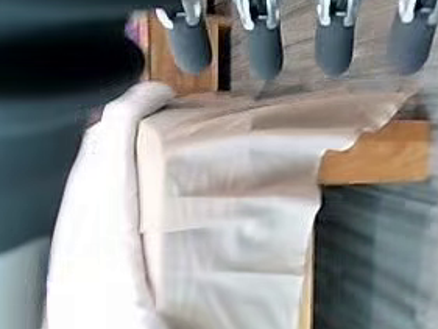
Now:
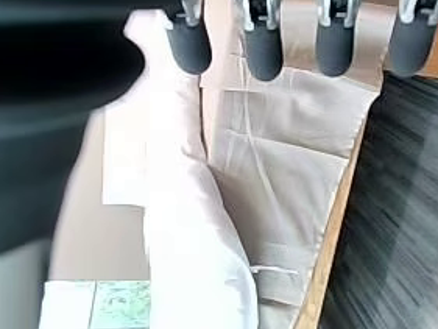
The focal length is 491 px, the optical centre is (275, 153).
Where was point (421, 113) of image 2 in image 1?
[366, 214]
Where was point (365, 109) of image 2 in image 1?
[310, 224]
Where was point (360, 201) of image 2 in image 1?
[327, 312]
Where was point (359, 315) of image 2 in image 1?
out of view
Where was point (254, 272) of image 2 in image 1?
out of view
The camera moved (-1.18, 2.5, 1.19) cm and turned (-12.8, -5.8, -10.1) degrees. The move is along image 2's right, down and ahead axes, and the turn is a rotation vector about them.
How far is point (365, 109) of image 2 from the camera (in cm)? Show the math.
In image 1: (310, 224)
Lens distortion: small
Without the rotation = (310, 224) rotated by (12.8, 5.8, 10.1) degrees = (356, 124)
Parallax in y = 124 − 109 = 15 px
Pixels from centre = 124 − 153 = -29 px
Depth = (focal length × move down − pixels from centre × move ahead) ÷ parallax = (491 × 2.5 − (-29) × 1.19) ÷ 15 = (1227.5 − (-34.51)) ÷ 15 = 1262.01 ÷ 15 = 84.1 cm
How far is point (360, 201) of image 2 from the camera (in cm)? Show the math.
In image 1: (327, 312)
Lens distortion: small
Without the rotation = (327, 312) rotated by (12.8, 5.8, 10.1) degrees = (356, 210)
Parallax in y = 210 − 201 = 9 px, too small to triangulate
Estimated depth ≈ 128.3 cm
